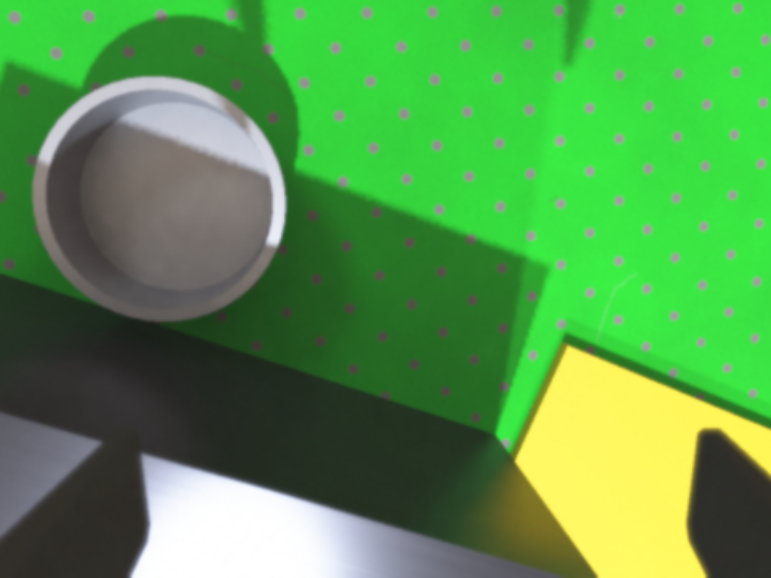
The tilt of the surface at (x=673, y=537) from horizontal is 0°.
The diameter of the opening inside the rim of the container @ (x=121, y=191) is 2.0 inches.
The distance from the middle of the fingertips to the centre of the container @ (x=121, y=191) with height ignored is 2.3 inches.
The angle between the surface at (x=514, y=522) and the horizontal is 90°.
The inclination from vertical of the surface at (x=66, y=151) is 2°.
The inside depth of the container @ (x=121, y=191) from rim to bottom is 0.9 inches.
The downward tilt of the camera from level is 79°.
